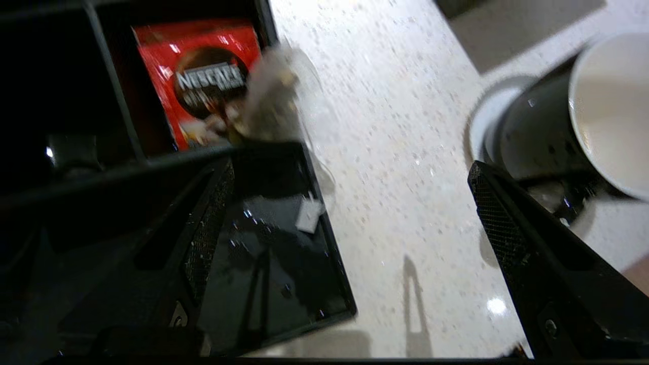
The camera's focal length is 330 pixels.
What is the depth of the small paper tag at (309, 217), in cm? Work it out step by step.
Physical size ≈ 2.3 cm
Endpoints: (306, 232), (314, 199)
Apparent size = √((314 - 306)² + (232 - 199)²) = 34 px
Depth = focal length × physical size / apparent size = 330 × 2.3 / 34 = 22.3 cm
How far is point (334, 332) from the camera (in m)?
0.234
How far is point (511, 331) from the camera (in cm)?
24.7
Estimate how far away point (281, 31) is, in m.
0.254
